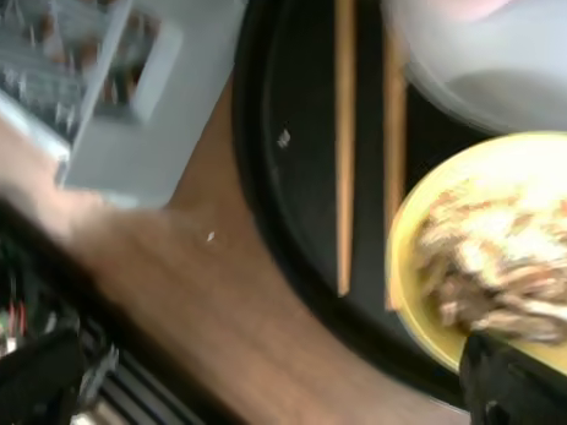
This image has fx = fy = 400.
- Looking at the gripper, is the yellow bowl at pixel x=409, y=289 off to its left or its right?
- right
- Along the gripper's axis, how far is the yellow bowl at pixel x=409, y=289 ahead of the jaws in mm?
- ~88 millimeters
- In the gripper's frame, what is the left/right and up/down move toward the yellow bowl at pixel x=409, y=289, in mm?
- right by 68 millimeters / down by 48 millimeters
